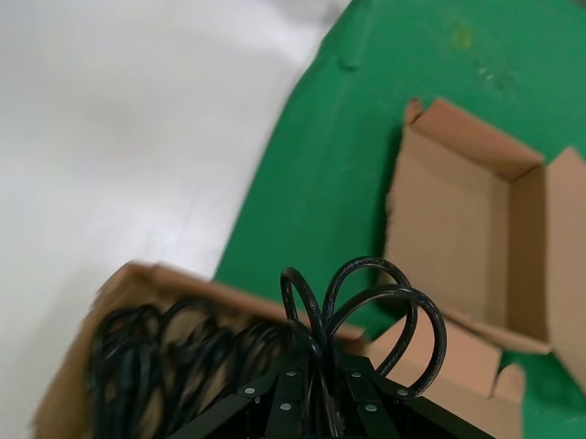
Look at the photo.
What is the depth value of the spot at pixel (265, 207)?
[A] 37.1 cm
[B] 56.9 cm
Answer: A
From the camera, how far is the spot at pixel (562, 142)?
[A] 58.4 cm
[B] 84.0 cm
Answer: A
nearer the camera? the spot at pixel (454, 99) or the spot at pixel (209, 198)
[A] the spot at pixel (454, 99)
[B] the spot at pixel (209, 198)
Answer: B
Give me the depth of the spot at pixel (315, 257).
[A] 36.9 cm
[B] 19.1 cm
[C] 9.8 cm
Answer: A
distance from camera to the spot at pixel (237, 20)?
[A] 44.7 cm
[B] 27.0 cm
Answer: A
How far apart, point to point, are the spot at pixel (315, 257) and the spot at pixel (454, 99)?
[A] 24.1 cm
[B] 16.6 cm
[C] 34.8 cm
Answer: C
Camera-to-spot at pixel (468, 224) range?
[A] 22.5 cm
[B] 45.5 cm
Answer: B
